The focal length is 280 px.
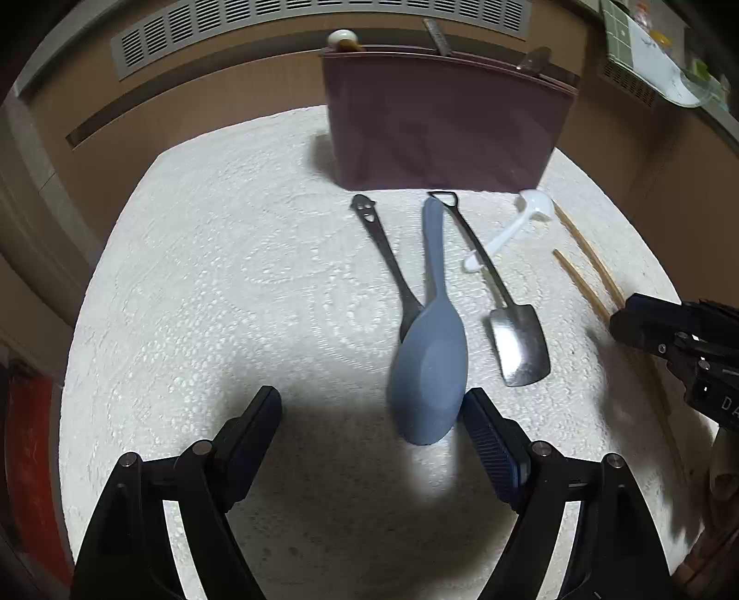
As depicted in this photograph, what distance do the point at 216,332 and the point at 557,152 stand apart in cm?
42.9

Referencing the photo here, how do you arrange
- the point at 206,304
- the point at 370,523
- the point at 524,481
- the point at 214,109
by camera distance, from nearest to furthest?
1. the point at 524,481
2. the point at 370,523
3. the point at 206,304
4. the point at 214,109

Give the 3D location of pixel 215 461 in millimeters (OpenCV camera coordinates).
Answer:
(-45, 44, 66)

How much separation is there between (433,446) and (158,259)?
8.38 inches

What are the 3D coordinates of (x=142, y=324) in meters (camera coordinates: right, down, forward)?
(-0.143, 0.008, 0.136)

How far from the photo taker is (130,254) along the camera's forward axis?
16.9 cm

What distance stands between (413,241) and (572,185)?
0.224 meters

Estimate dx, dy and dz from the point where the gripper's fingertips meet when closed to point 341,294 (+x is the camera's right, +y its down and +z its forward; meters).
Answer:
(-0.015, -0.044, 0.019)

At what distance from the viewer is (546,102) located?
0.130m

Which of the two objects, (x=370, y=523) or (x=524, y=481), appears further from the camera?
(x=370, y=523)

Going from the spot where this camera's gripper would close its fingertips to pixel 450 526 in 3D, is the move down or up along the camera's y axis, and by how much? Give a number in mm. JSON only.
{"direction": "down", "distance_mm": 55}

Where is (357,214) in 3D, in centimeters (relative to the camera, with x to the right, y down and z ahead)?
(-0.9, -6.5, 18.3)

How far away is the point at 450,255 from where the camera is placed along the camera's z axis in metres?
0.165

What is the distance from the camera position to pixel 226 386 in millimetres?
121

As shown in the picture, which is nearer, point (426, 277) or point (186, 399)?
point (186, 399)

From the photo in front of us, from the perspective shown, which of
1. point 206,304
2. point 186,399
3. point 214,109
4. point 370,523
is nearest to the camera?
point 370,523

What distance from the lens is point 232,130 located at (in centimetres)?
28.2

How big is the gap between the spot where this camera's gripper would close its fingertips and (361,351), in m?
0.017

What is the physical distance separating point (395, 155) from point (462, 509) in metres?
0.208

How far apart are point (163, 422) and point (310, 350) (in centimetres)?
8.9

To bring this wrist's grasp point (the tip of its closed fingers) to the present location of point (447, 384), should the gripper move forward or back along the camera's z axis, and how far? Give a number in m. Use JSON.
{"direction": "back", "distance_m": 0.024}

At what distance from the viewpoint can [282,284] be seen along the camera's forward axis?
0.499ft

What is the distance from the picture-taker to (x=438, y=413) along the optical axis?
104 millimetres

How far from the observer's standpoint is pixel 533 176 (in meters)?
0.191

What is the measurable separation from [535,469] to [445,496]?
0.049 meters

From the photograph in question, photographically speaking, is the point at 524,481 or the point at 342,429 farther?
the point at 342,429

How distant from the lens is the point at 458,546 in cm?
8.4
